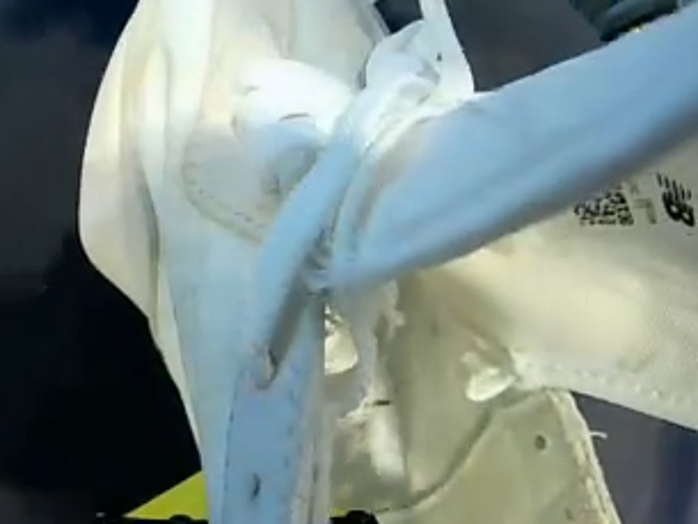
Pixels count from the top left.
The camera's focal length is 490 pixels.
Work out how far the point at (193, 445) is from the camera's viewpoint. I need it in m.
Around 0.202 meters

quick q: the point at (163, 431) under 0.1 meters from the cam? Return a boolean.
False

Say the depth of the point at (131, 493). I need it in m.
Around 0.188 meters

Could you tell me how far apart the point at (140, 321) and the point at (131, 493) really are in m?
Around 0.082 meters

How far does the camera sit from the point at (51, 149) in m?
Around 0.193 meters

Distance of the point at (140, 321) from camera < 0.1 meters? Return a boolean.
False

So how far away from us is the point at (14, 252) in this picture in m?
Around 0.182 meters

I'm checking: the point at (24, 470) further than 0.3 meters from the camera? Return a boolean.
False

